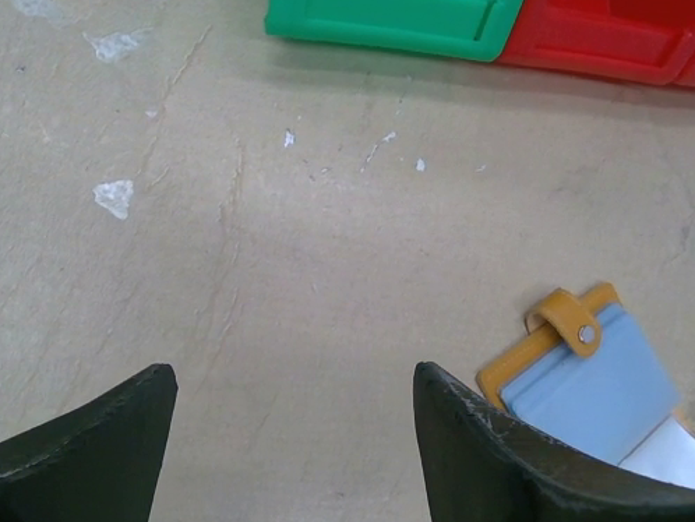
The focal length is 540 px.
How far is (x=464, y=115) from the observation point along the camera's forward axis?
30.3cm

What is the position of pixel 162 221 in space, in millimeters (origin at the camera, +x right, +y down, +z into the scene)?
(-81, -17, 236)

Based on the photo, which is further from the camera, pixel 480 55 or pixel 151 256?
pixel 480 55

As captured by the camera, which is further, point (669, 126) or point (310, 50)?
point (669, 126)

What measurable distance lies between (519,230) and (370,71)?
11.8 cm

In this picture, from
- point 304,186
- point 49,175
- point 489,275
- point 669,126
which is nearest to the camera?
point 49,175

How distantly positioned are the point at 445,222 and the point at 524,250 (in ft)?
0.164

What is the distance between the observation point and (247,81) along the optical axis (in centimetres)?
26.1

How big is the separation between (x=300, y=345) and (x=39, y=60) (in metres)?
0.168

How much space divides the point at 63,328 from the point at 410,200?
173mm

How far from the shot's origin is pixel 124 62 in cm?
24.1

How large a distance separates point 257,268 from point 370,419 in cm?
8.9

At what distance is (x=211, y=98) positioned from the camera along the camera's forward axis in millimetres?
253

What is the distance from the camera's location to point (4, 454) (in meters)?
0.079

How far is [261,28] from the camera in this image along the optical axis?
0.880ft

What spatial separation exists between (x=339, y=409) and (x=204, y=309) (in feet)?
0.255

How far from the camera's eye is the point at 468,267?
288 millimetres

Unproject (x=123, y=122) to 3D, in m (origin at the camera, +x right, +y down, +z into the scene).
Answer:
(-0.099, -0.061, 0.237)

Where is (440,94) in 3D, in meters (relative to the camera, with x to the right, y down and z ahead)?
(0.050, -0.090, 0.300)

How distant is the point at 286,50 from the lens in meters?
0.271

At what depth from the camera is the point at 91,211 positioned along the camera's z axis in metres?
0.226

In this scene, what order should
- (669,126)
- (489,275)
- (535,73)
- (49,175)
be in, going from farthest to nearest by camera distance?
1. (669,126)
2. (535,73)
3. (489,275)
4. (49,175)

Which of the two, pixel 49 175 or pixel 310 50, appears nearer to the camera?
pixel 49 175
